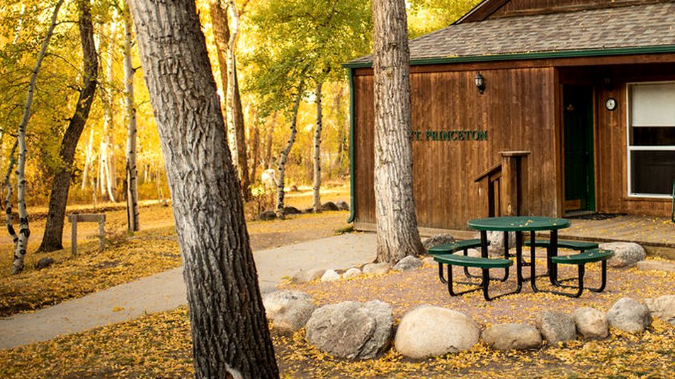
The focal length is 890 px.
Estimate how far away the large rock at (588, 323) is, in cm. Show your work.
Edge pixels: (575, 323), (608, 323)
True span ≈ 28.5 cm
Span in the image = 608 - 575 = 33 px
Distance = focal length * true span / span in the image = 890 * 28.5 / 33 = 768.6 cm
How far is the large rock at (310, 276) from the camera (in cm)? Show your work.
Edge pixels: (292, 279), (323, 273)
True span ≈ 39.4 cm
Span in the image = sqrt((323 - 292)^2 + (279 - 273)^2) = 32 px
Distance = focal length * true span / span in the image = 890 * 39.4 / 32 = 1095.8 cm
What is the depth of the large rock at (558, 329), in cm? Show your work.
Edge pixels: (536, 326), (575, 326)
True span ≈ 33.3 cm
Span in the image = 575 - 536 = 39 px
Distance = focal length * true span / span in the image = 890 * 33.3 / 39 = 759.9 cm
